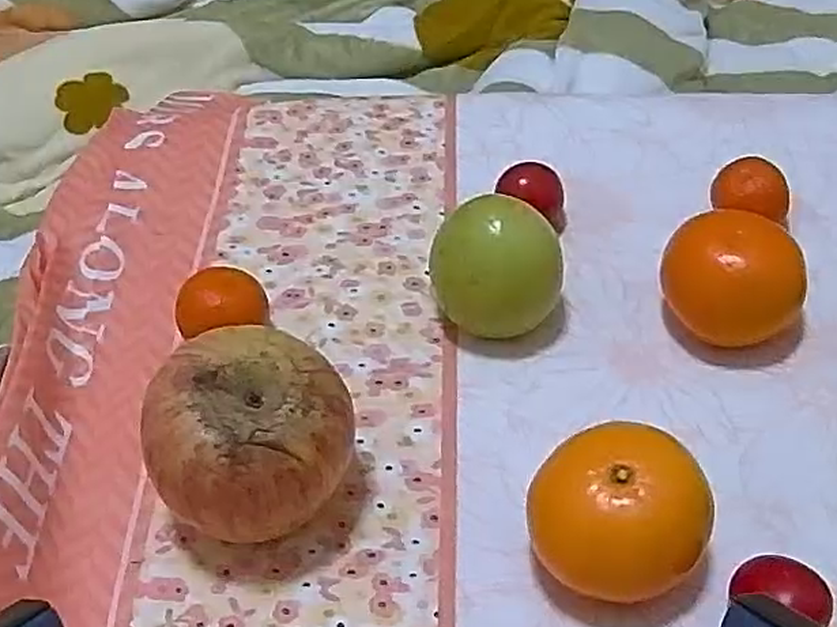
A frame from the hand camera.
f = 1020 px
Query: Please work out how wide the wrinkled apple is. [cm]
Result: 6.8
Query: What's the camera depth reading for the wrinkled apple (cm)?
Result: 31.0
